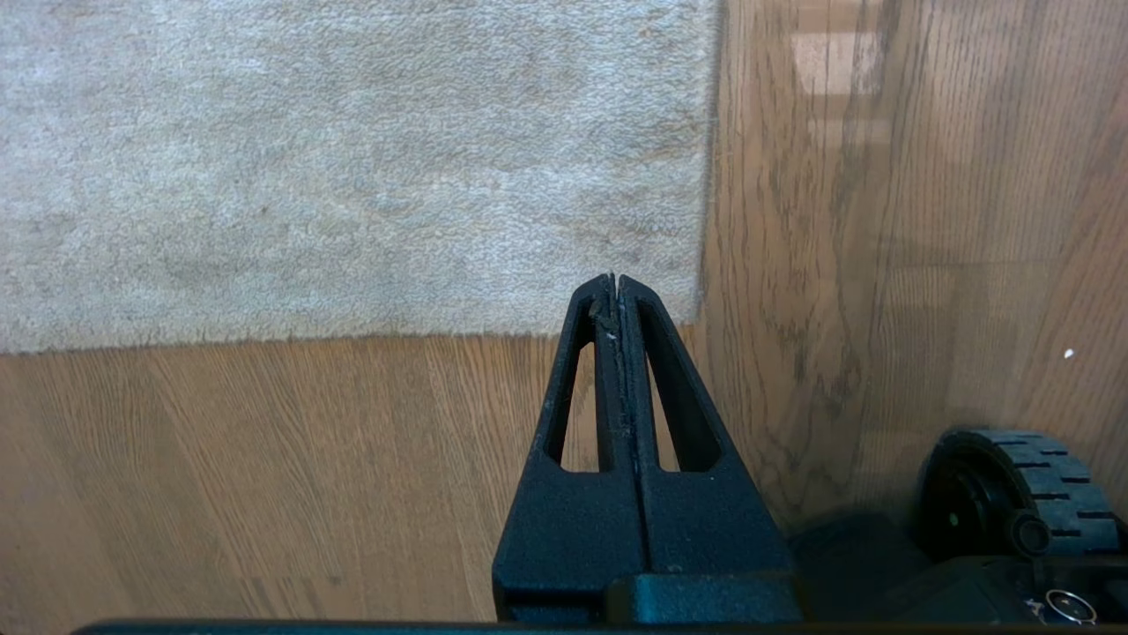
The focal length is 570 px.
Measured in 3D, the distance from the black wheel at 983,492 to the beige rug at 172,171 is 0.683 m.
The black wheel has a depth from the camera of 0.448 m.
